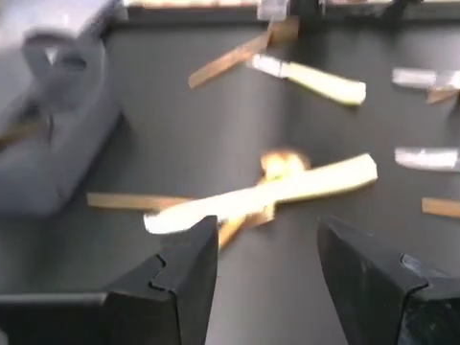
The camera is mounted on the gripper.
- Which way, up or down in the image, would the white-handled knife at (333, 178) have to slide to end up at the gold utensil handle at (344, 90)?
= up
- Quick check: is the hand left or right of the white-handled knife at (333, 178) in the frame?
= left
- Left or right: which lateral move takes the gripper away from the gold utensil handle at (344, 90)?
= left
